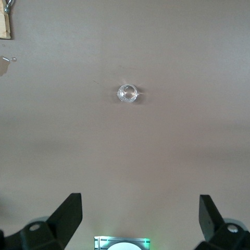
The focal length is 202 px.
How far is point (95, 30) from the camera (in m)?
0.54
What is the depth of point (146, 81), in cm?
57.6
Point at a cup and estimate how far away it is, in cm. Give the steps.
Position in the image: (127, 93)
Endpoints: (117, 91), (138, 95)
Apparent size = sqrt((138 - 117)^2 + (95 - 91)^2) = 21 px
Actual size: about 6.0 cm
Depth = focal length * actual size / apparent size = 202 * 6.0 / 21 = 57.7 cm
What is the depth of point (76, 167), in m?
0.64
